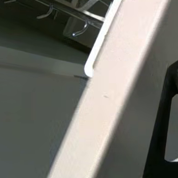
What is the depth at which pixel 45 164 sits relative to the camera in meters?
0.524

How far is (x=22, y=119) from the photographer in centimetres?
44.4

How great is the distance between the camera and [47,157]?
1.712 ft

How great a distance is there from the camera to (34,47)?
17.79 inches

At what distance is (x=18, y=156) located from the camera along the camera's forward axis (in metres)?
0.466

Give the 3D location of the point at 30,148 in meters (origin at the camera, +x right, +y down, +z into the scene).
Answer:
(-0.081, 0.087, 0.479)

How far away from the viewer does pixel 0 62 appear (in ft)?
1.248

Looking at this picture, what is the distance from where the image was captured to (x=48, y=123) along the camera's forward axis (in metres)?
0.489

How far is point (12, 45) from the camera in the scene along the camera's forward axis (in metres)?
0.410

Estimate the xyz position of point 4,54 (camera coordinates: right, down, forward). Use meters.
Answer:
(-0.093, -0.040, 0.380)

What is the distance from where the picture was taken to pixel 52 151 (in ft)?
1.724
